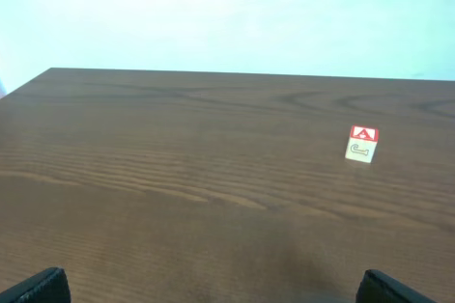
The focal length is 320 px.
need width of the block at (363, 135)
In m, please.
Close to 0.029 m.
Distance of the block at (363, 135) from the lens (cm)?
Maybe 36.2 cm.
